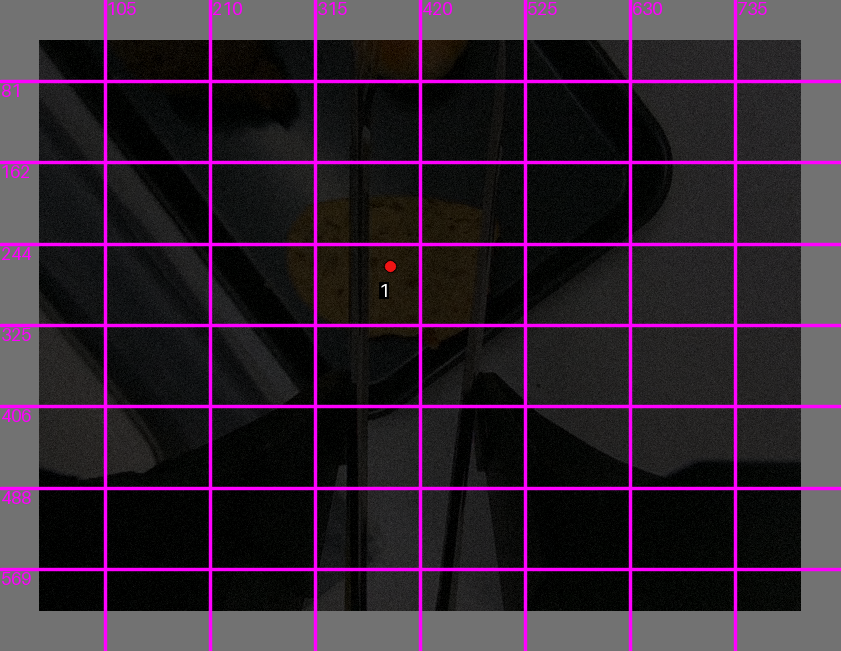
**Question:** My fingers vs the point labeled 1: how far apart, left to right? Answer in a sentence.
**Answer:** The left-right offset of the point labeled 1 with respect to the end effector is 1.6 cm to the left.

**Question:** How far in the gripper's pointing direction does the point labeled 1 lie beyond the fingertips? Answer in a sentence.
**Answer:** Only counting the approach direction, the point labeled 1 is forward of the fingertip plane by 10.2 cm.

